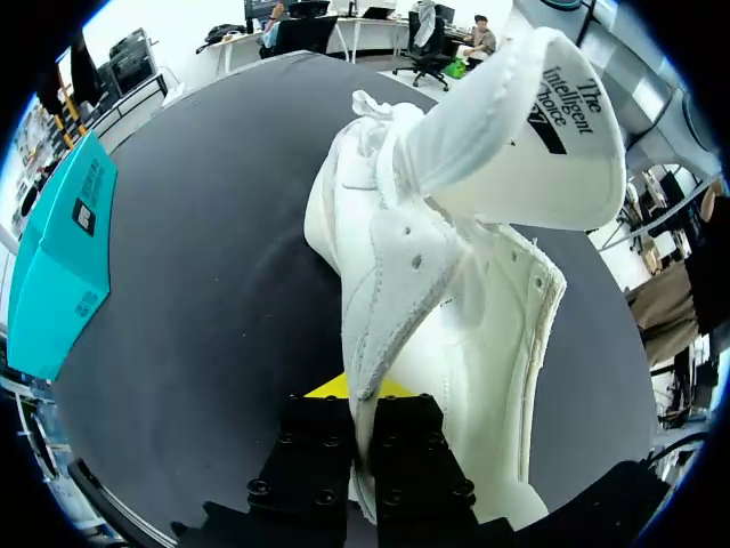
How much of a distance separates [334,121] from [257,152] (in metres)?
0.131

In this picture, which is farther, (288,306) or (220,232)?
(220,232)

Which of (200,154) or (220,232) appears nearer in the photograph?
(220,232)

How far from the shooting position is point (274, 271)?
216mm

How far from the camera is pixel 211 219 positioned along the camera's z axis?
23.4 cm

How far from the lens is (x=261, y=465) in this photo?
0.482 feet

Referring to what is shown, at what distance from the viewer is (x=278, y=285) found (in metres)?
0.211

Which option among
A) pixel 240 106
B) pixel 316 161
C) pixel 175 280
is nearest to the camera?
pixel 175 280

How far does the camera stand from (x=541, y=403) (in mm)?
180

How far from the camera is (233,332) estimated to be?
0.190m

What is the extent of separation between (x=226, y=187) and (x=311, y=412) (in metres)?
0.287

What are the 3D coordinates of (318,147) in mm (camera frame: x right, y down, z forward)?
(-60, -179, 289)

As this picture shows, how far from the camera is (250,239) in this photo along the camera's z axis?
22.7cm

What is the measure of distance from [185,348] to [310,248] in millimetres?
162

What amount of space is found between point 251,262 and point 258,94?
427mm

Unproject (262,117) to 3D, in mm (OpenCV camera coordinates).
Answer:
(-175, -284, 324)

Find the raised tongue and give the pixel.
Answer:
(525,126)

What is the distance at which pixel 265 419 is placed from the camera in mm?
165
